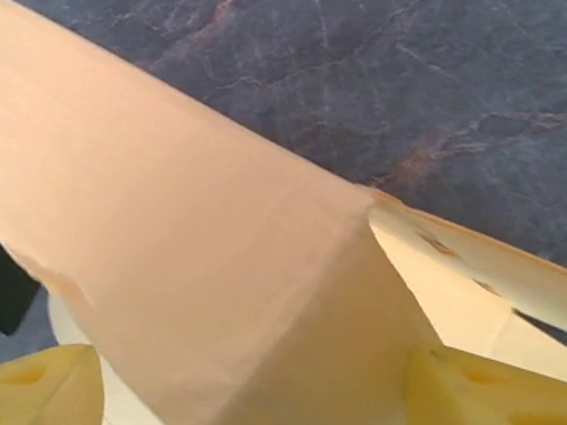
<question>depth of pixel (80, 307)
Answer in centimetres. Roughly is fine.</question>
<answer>Approx. 9 centimetres</answer>
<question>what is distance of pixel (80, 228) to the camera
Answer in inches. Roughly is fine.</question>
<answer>Approx. 4 inches</answer>
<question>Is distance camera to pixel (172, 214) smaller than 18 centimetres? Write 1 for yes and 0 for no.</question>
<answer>1</answer>
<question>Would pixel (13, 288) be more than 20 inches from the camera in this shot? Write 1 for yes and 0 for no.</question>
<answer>0</answer>
